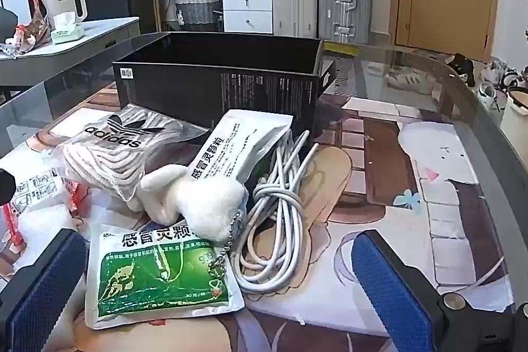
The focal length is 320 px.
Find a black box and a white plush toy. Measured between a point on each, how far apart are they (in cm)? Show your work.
Black box: at (191, 77), depth ≈ 25.4 cm
White plush toy: at (211, 205), depth ≈ 16.5 cm
Gap in the image plane ≈ 8.7 cm
Depth gap = 25.4 - 16.5 = 8.9 cm
Distance = √(gap in the image plane² + depth gap²) = √(8.7² + 8.9²) = 12.4 cm
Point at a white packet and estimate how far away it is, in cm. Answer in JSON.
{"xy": [141, 274], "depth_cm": 15.9}
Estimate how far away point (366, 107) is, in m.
0.338
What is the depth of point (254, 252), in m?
0.170
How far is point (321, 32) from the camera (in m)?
1.939
